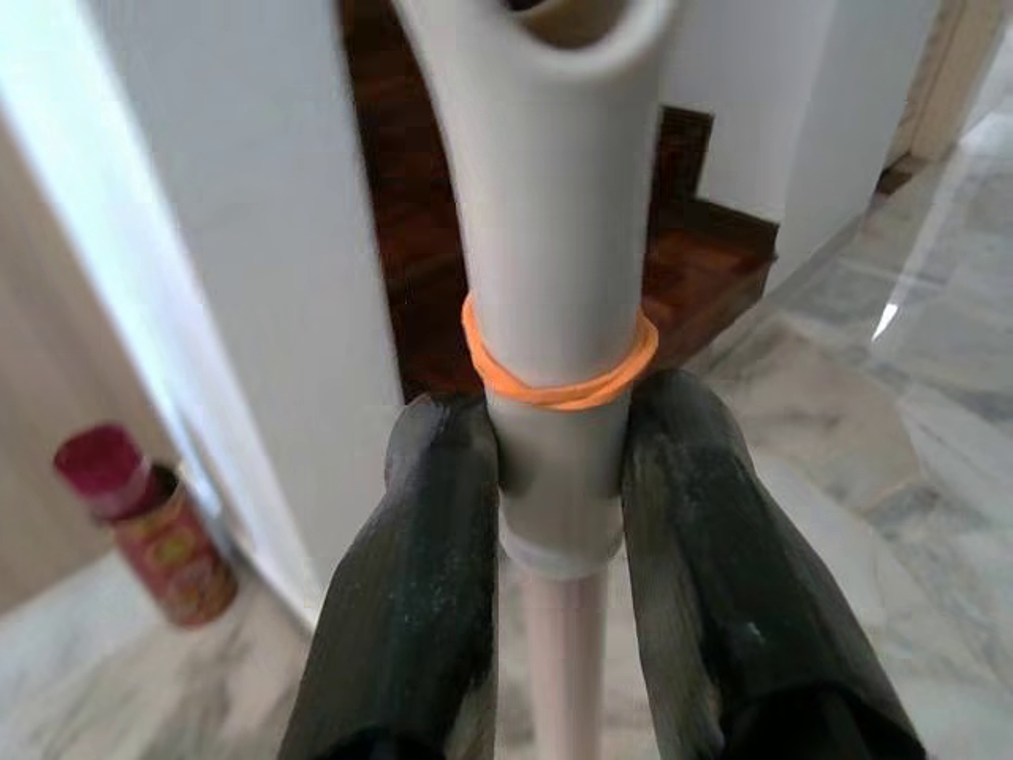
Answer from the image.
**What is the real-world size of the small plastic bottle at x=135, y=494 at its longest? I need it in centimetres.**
30.7cm

